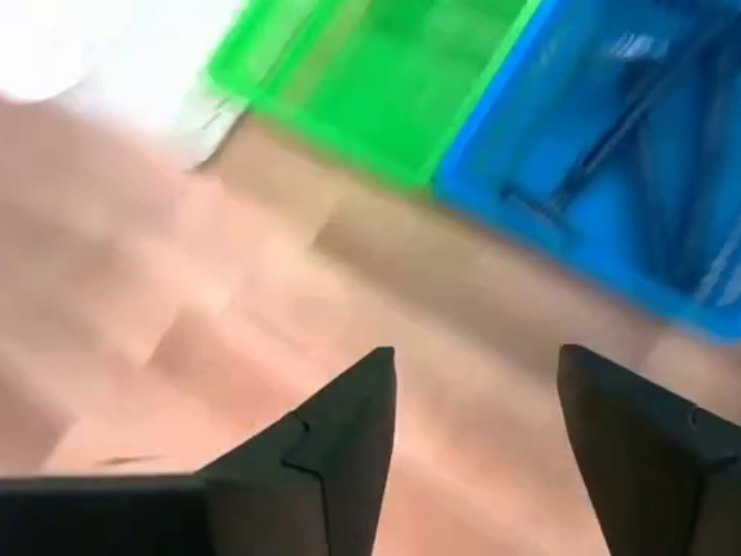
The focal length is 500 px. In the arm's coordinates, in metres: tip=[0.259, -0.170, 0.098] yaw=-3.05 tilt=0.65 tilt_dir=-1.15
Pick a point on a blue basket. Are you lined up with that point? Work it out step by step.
Blue basket: pixel (575, 246)
Going straight down, the gripper lands at: (523, 384)
Gap right in the picture: about 0.022 m
Gap up in the picture: about 0.046 m
Picture right, in the arm's axes = (cos(yaw), sin(yaw)) = (cos(-3.05), sin(-3.05)) = (-0.996, -0.091)
Picture up, in the arm's axes = (-sin(yaw), cos(yaw)) = (0.091, -0.996)
Move = gap right * picture right + gap up * picture up = 0.022 * (-0.996, -0.091) + 0.046 * (0.091, -0.996) = (-0.018, -0.048) m
Target = tip + move = (0.259, -0.170) + (-0.018, -0.048) = (0.241, -0.218) m
Length of the move = sqrt((-0.018)^2 + (-0.048)^2) = 0.051 m
Lined up (within 0.02 m)? 0.051 >= 0.02, so no
